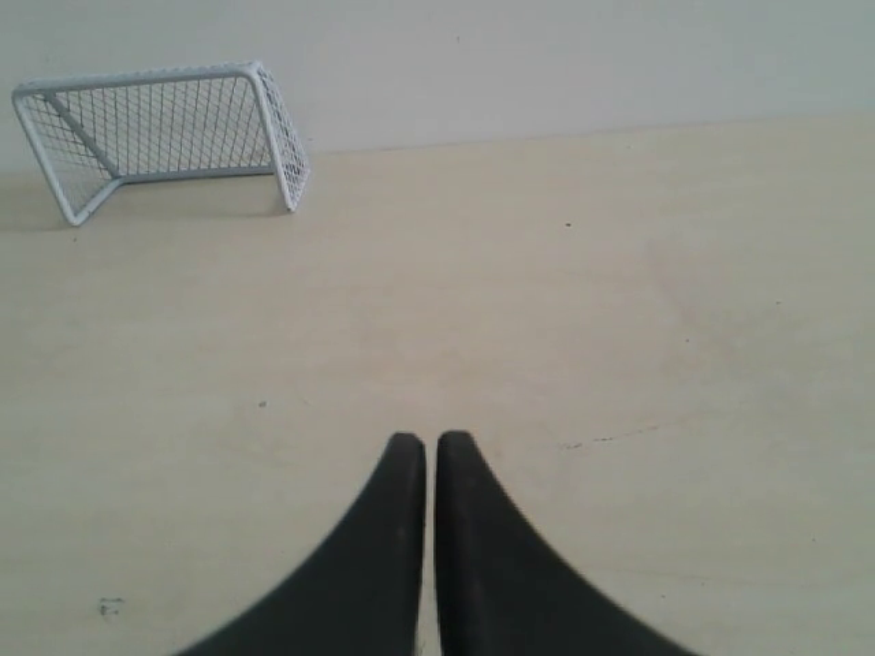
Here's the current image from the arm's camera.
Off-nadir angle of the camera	52°
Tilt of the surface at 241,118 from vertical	1°
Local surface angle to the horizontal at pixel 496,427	0°
